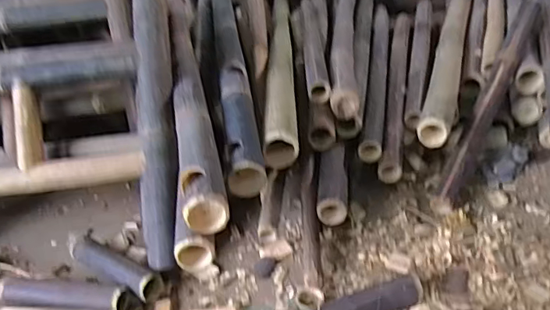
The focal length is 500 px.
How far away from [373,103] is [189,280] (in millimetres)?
595

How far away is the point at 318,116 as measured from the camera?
1079 mm

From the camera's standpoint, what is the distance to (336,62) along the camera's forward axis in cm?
122.9

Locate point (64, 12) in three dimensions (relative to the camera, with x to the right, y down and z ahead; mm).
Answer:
(-494, -336, 1201)

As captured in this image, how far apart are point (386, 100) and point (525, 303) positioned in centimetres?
56.6

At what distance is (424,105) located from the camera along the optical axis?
114.1cm

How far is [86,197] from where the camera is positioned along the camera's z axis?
1318 millimetres

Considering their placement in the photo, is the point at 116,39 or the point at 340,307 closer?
the point at 340,307

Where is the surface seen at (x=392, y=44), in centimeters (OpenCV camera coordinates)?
(35.4, -33.2, 148.2)

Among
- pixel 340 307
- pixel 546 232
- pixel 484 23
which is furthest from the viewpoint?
pixel 484 23

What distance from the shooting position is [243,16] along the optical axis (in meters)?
1.613

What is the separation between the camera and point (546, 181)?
110.1 centimetres

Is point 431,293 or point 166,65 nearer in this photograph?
point 431,293

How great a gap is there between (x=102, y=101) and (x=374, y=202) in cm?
70.0

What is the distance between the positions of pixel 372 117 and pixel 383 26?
1.894 feet

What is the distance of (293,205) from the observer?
116.6 centimetres

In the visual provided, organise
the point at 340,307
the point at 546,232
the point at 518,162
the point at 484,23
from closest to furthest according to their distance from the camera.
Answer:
1. the point at 340,307
2. the point at 546,232
3. the point at 518,162
4. the point at 484,23

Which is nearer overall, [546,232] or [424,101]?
[546,232]

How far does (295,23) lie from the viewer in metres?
1.707

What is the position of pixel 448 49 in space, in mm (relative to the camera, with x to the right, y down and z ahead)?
(479, -288, 1343)

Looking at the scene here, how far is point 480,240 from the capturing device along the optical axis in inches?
38.80

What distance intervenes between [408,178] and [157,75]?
0.624 meters

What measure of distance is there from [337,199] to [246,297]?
263 mm
